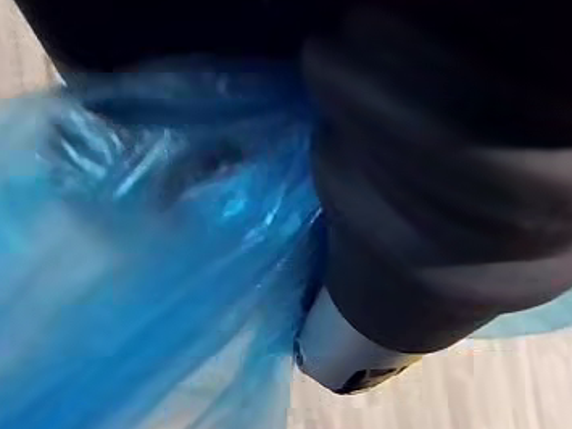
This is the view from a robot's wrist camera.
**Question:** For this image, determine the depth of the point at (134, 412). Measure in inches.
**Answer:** 5.0

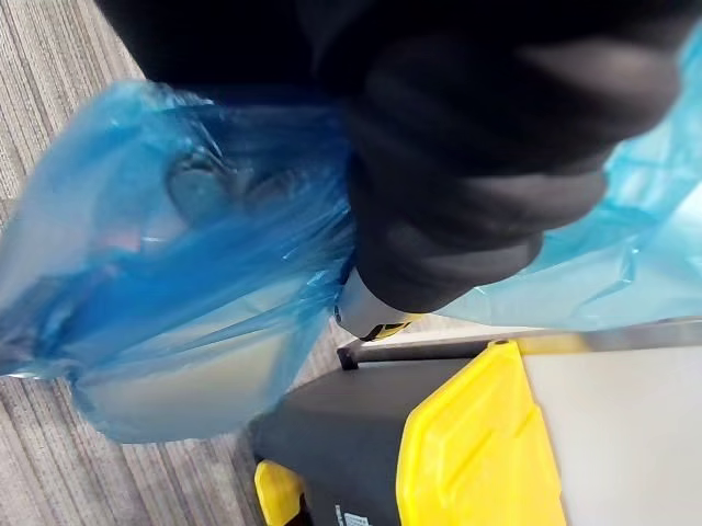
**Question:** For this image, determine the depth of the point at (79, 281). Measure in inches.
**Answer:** 5.5

